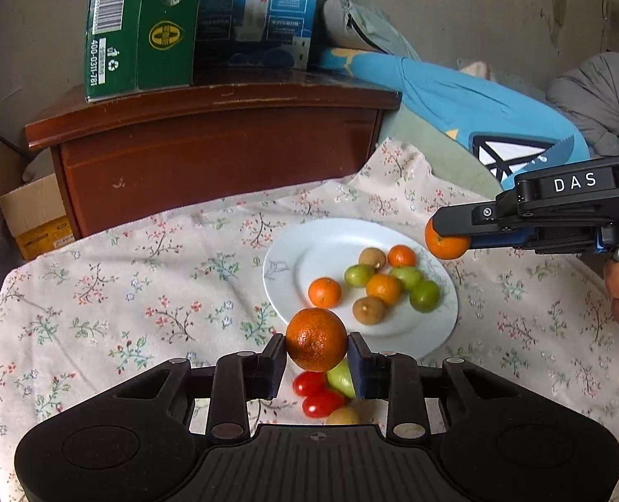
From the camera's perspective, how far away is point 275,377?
0.107m

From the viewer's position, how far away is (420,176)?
41.2cm

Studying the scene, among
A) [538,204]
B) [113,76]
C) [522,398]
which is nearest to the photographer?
[522,398]

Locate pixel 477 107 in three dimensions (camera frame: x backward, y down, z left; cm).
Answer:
(-32.0, -18.5, -20.9)

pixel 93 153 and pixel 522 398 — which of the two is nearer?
pixel 522 398

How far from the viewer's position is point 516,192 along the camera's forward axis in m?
0.115

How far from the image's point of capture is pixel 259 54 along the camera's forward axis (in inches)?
19.05

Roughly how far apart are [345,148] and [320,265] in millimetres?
212

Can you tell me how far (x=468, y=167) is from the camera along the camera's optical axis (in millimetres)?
359

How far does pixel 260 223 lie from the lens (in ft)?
1.192

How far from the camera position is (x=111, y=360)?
0.683 ft

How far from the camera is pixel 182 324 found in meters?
0.250

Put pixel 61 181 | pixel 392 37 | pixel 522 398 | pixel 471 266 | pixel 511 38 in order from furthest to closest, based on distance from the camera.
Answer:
pixel 511 38, pixel 392 37, pixel 471 266, pixel 61 181, pixel 522 398

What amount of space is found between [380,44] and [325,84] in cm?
21.1

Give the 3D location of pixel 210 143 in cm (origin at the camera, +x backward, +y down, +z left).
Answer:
(-33.1, -12.5, 11.4)

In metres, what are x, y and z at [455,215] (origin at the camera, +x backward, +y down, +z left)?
(-0.162, -0.021, -0.083)

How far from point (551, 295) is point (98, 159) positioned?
0.548 meters

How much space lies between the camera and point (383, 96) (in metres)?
0.404

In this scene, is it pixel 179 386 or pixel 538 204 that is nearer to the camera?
pixel 179 386

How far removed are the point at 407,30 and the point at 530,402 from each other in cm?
104.3

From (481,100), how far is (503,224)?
0.903ft

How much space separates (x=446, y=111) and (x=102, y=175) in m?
0.430

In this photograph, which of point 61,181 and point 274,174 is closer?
point 61,181
